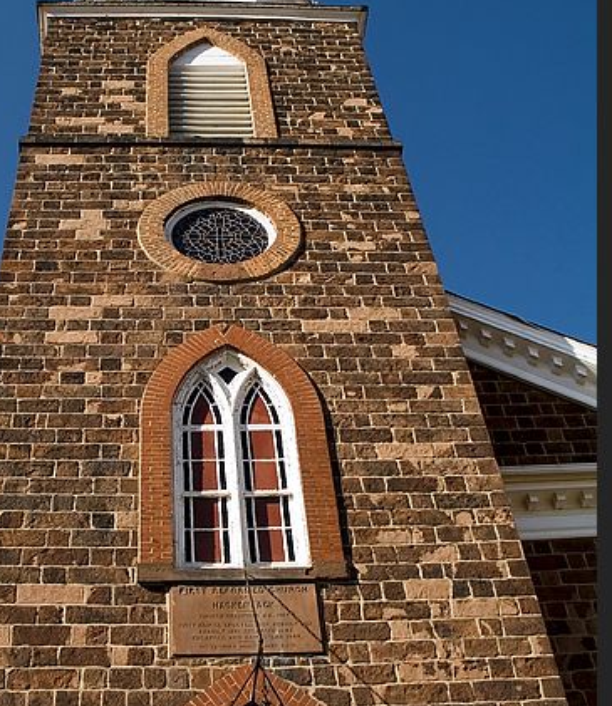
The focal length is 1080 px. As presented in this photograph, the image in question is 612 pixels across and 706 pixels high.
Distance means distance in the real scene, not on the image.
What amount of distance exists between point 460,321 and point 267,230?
2705 millimetres

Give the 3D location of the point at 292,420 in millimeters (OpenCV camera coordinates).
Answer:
(-123, 609, 9838)

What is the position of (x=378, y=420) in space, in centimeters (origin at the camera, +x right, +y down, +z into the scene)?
(66, 61, 995)

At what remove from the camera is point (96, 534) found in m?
8.76

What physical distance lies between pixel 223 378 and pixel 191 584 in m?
2.42

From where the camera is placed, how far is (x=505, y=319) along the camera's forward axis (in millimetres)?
13148

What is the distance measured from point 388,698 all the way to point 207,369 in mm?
3678

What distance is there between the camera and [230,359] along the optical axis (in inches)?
411

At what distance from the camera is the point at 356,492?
30.6 feet

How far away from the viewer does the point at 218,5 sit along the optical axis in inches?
625

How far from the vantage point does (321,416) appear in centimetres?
985

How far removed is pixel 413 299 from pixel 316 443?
237cm

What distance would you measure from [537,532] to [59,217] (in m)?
6.13

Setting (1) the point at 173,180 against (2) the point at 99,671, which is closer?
(2) the point at 99,671

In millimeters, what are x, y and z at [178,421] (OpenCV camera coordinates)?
(-1161, 626, 9835)

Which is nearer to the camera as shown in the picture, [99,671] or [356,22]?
[99,671]

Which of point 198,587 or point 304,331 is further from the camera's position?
point 304,331

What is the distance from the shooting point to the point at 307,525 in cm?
897

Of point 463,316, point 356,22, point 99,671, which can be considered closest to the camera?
point 99,671

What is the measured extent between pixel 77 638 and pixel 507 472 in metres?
4.96

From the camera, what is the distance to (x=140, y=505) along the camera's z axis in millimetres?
8987

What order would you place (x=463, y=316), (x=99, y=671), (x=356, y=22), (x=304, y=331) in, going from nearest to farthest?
(x=99, y=671)
(x=304, y=331)
(x=463, y=316)
(x=356, y=22)

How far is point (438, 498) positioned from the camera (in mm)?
9357
